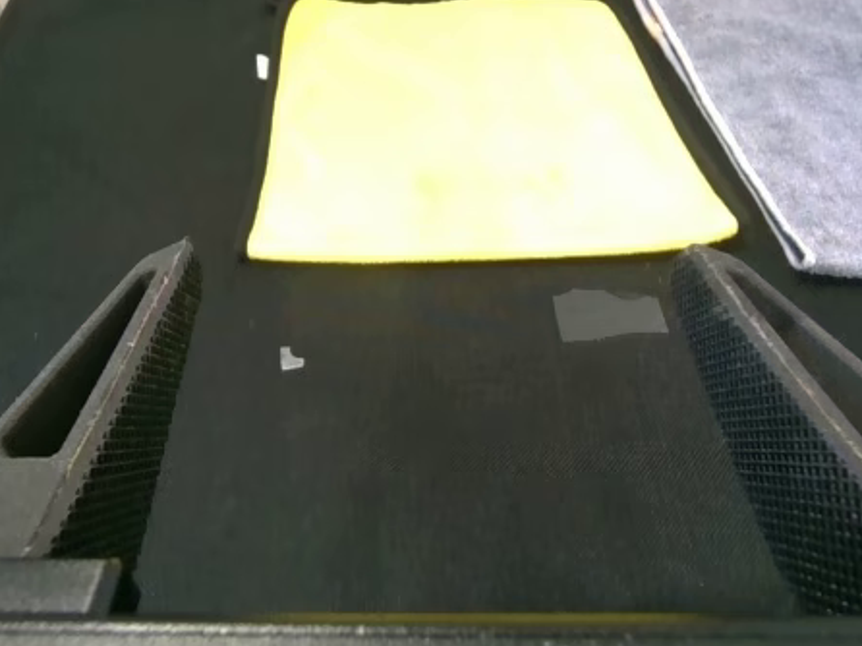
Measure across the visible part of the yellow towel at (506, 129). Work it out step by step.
Real size ~ 28.1 cm
Edge pixels: (271, 129), (673, 129)
Size in the image = 673 - 271 = 402 px
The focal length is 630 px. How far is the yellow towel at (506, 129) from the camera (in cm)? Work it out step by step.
Depth = focal length * real size / size in the image = 630 * 28.1 / 402 = 44.0 cm
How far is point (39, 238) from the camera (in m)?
0.387
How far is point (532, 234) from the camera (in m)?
0.375
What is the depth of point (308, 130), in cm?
43.7
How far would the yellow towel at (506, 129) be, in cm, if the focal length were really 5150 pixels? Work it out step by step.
Depth = focal length * real size / size in the image = 5150 * 28.1 / 402 = 360.0 cm
